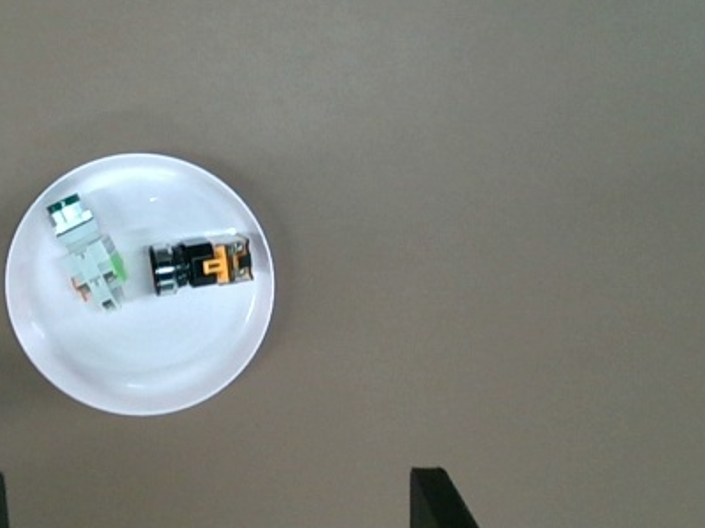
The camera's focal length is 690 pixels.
In the left-right direction, how far is the plate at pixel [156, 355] from the fingers? No need to be exact. Write numbers in words. Left by six centimetres
Forward gap along the approach axis between gripper tips and the plate? No need to be exact. Write numbers in words. Thirty-three centimetres
